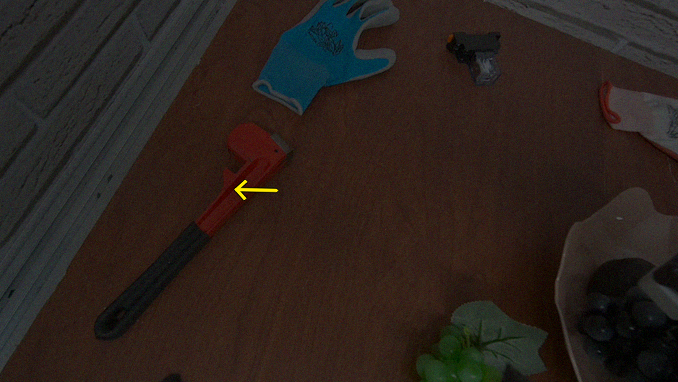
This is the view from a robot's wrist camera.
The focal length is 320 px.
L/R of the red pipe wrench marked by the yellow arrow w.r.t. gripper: left
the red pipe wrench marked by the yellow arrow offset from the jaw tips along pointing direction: 0.219 metres
